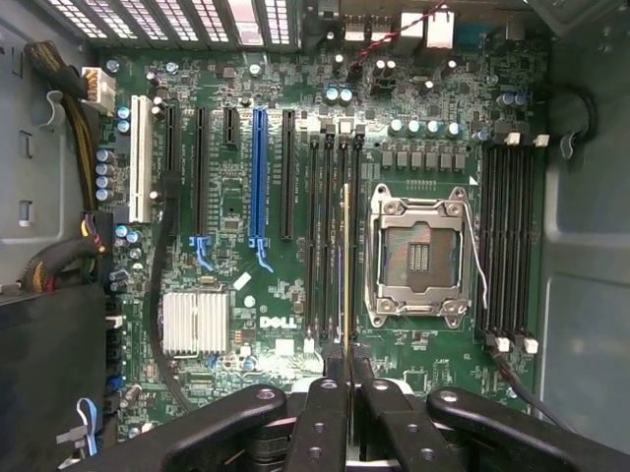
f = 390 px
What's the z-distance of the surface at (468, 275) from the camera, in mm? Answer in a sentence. Looking through the camera, the surface at (468, 275) is about 280 mm away.
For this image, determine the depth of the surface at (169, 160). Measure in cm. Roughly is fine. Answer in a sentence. The distance from the camera to the surface at (169, 160) is 27 cm.
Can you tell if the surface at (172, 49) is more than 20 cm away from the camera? yep
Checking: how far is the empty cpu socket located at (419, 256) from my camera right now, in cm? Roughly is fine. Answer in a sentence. The empty cpu socket located at (419, 256) sits 28 cm from the camera.
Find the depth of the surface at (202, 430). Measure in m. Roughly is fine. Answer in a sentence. Looking through the camera, the surface at (202, 430) is about 0.08 m away.
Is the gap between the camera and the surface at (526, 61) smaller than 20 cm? nope
